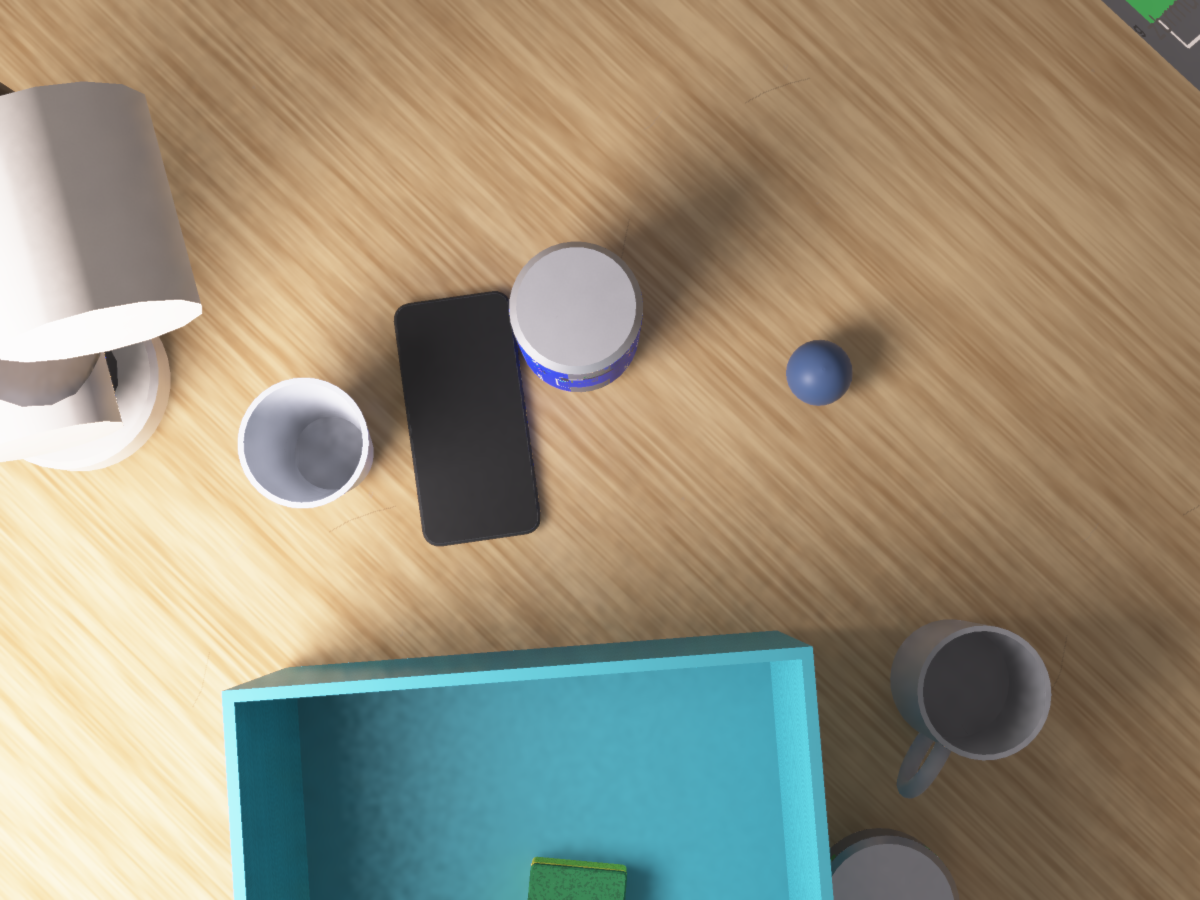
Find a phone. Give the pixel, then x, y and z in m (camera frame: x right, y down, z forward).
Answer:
[467, 419], at (-0.081, -0.019, 0.999)

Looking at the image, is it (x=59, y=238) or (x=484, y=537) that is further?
(x=484, y=537)

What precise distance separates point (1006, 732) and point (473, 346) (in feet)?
1.280

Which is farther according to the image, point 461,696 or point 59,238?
point 461,696

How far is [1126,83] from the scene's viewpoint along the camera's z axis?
1.020 metres

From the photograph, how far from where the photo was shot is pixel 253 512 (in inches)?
39.54

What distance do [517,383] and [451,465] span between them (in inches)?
2.53

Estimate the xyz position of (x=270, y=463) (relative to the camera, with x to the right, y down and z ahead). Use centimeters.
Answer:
(-19.1, 0.8, 95.1)

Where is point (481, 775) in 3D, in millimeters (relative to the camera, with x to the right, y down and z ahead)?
(-72, 197, 991)

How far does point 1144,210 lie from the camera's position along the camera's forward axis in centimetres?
101.5

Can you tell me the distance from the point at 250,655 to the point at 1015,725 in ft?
1.500

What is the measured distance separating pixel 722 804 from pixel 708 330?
28.9 cm

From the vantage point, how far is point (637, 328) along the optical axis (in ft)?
2.962

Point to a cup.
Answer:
(304, 443)

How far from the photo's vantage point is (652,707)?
0.993 m

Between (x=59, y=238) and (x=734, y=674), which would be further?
(x=734, y=674)

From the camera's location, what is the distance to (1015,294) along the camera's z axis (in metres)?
1.012

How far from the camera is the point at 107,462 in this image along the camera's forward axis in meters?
0.987

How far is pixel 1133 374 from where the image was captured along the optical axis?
1.008 metres
